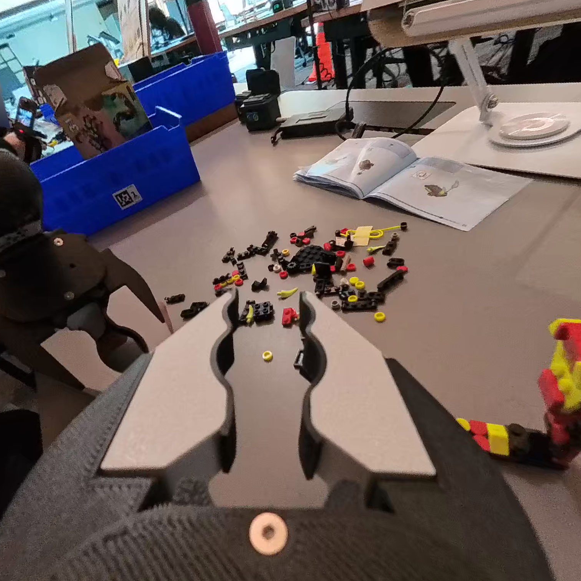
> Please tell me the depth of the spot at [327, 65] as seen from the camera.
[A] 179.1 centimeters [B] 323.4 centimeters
B
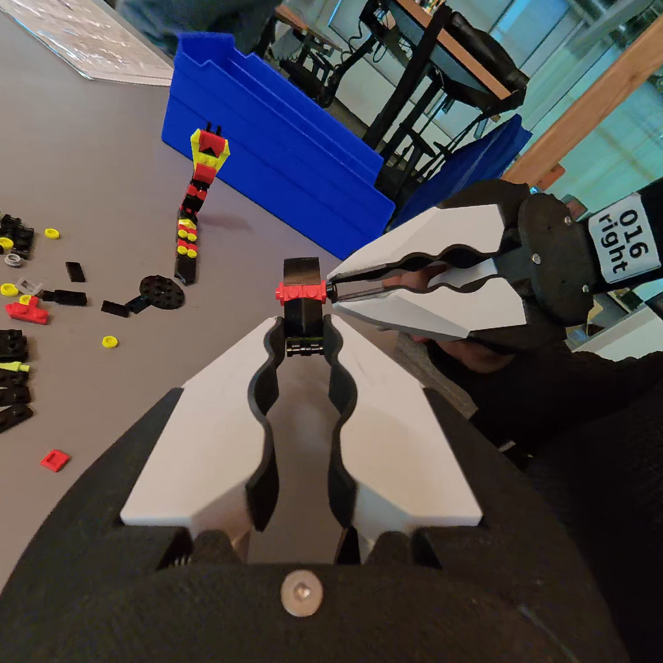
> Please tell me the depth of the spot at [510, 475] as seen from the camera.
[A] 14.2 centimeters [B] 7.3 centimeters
B
